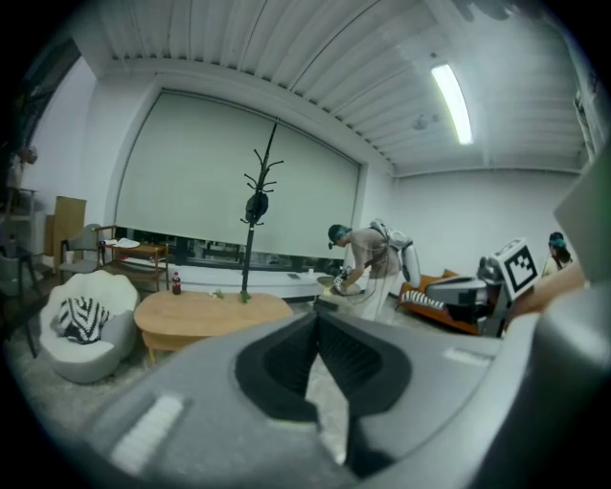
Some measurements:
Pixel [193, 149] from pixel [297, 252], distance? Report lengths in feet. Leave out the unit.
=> 6.2
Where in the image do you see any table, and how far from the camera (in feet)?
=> [205, 311], 2.4 feet
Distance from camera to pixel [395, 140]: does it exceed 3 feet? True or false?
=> True
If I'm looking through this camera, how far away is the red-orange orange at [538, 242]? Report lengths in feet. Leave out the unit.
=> Not found
